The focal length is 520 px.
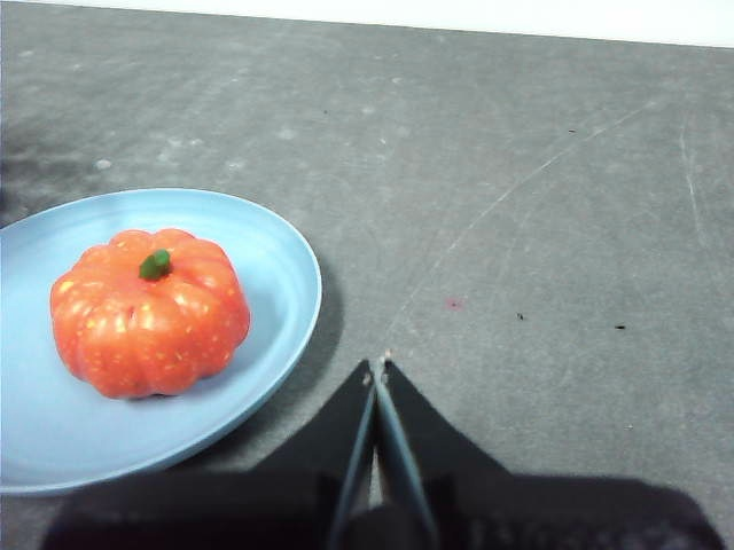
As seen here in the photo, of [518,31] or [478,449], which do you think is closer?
[478,449]

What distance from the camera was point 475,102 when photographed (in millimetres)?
504

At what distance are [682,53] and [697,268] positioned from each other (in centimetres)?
44.1

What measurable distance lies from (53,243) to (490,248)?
26.4 cm

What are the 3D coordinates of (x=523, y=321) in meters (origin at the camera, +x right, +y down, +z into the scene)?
(0.081, 0.026, 0.283)

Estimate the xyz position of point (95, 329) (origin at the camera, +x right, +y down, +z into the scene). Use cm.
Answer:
(-10.9, 2.2, 20.1)

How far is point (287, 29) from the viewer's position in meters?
0.675

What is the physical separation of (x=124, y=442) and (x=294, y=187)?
216mm

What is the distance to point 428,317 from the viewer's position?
28.4cm

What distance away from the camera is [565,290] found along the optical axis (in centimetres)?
30.2

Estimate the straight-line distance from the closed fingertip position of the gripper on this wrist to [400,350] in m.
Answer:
0.134

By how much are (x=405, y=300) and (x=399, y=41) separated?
0.461m

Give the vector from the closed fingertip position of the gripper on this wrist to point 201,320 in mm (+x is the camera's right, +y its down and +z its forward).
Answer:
(-72, -6, 81)

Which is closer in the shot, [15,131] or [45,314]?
[45,314]

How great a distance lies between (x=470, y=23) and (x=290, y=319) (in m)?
0.570

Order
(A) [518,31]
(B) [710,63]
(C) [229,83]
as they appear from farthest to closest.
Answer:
(A) [518,31] → (B) [710,63] → (C) [229,83]

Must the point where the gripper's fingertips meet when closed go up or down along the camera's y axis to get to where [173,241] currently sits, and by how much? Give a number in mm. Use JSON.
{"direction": "up", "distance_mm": 41}

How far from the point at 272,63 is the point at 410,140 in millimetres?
229

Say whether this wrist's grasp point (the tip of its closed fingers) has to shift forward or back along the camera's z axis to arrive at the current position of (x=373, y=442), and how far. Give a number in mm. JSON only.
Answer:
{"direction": "back", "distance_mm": 21}

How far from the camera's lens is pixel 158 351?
0.206 metres

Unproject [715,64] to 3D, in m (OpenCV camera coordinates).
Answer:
(0.392, -0.242, 0.598)

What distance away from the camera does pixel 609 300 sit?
0.296 meters

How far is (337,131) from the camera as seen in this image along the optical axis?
1.486 ft

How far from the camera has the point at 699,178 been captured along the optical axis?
40.1 cm

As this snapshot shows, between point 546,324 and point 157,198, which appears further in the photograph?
point 157,198

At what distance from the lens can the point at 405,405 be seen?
0.102m

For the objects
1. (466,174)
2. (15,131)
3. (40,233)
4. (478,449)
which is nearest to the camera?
(478,449)
